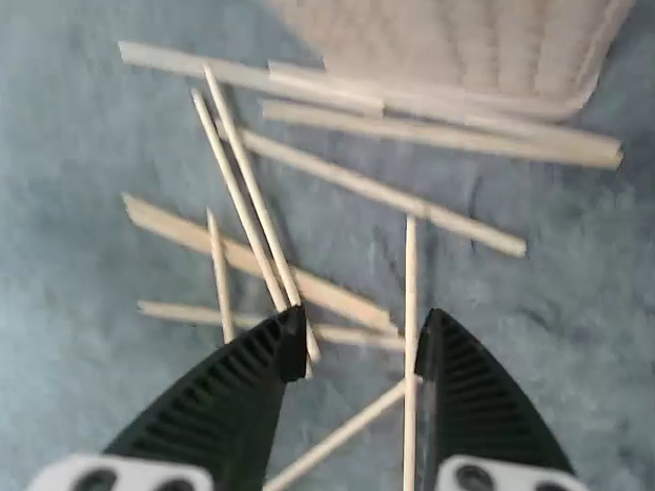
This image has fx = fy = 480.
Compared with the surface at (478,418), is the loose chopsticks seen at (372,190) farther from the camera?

Yes.

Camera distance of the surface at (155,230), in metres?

0.315 metres.

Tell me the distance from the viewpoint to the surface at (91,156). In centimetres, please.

33.4 centimetres.

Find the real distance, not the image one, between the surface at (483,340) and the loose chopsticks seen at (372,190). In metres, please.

0.096 metres.

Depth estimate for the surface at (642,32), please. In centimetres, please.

21.3 centimetres.

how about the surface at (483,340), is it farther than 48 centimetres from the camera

No.

